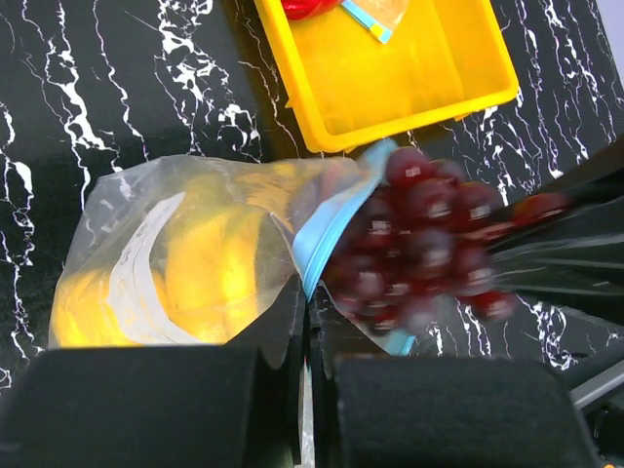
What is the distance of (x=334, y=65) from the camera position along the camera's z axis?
1.321 ft

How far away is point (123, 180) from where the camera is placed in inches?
12.50

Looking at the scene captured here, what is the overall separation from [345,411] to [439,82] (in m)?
0.478

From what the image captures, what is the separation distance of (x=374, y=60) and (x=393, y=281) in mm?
344

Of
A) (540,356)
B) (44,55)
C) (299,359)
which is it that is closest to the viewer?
(299,359)

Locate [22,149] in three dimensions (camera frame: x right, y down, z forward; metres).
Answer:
(-0.237, -0.072, 0.306)

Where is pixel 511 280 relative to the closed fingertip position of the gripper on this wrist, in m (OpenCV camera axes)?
(0.086, -0.001, 0.012)

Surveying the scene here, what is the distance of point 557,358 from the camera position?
0.464 m

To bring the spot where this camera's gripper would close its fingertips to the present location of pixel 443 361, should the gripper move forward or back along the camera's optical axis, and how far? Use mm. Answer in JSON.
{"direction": "back", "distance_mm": 115}

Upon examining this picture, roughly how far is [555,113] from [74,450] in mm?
615

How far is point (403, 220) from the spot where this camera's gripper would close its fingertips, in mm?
46

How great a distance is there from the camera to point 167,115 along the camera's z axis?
0.345 meters

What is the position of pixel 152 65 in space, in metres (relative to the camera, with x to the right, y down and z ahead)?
(-0.147, -0.157, 0.345)

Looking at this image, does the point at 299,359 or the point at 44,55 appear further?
the point at 44,55

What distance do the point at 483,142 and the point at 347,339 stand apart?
0.443 metres

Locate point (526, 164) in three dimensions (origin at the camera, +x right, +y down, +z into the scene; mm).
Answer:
(270, -93, 479)

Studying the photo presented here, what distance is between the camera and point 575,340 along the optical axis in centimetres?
47.7

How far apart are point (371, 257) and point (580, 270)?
81 mm

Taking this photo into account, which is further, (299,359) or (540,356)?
(540,356)

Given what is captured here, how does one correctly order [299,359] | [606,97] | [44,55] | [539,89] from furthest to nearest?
[606,97] > [539,89] > [44,55] > [299,359]

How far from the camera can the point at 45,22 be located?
0.320 metres

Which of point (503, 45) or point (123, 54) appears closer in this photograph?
point (123, 54)

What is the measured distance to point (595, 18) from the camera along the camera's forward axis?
551 mm

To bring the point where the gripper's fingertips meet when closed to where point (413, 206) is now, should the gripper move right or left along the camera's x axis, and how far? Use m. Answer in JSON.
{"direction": "right", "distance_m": 0.042}

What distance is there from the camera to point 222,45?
1.208 ft

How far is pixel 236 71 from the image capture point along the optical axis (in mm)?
370

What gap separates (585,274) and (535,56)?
0.481 metres
